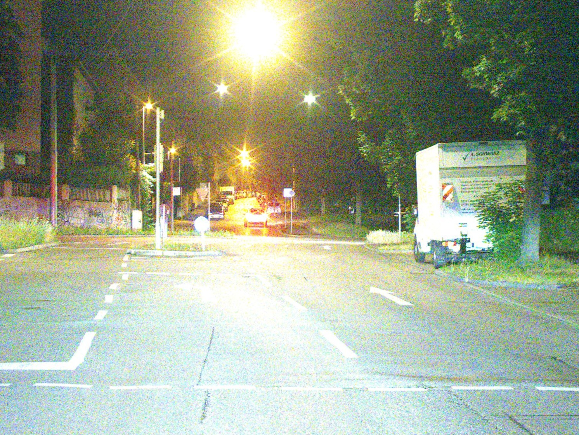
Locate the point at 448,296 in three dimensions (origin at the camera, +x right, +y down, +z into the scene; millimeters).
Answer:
(2834, 1392, 23758)

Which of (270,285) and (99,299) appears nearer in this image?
(99,299)

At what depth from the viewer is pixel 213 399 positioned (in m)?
10.6

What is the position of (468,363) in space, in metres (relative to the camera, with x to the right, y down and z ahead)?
(1.77, 1.44, 13.27)

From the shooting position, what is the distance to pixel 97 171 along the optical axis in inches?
2809

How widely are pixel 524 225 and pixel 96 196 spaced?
4486cm

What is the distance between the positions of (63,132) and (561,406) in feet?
196

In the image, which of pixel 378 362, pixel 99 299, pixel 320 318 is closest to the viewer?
pixel 378 362

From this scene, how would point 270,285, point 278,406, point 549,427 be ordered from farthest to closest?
point 270,285 > point 278,406 > point 549,427

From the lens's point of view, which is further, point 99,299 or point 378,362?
point 99,299

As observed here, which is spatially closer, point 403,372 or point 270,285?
point 403,372

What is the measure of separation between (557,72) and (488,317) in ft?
28.2

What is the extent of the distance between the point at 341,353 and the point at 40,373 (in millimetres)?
3386

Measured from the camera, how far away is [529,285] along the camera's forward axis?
81.7 feet

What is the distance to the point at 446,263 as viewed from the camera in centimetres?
3312

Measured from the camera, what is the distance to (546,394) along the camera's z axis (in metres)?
11.1

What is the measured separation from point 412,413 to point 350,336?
5.91 metres

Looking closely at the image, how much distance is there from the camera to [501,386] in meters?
11.5

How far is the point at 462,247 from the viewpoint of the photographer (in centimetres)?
3130

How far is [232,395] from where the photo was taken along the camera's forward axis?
10834mm

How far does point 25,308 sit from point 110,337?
4114 mm

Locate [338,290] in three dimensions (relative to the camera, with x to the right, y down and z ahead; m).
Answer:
(0.91, 1.33, 24.53)

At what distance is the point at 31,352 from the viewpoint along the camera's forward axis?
13754 millimetres
